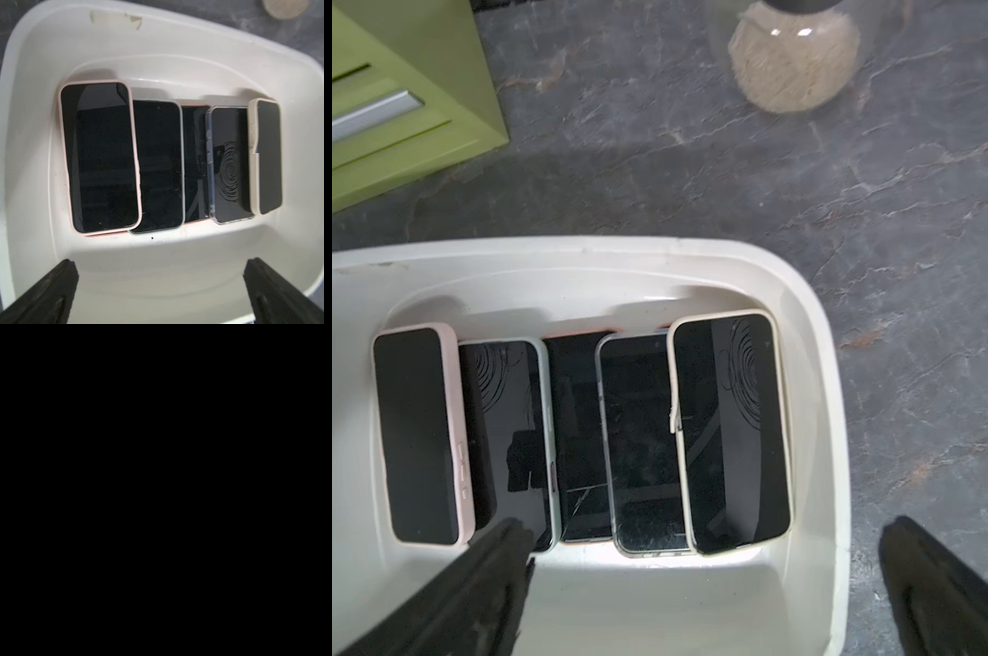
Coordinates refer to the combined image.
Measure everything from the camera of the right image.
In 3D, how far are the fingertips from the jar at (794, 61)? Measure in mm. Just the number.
224
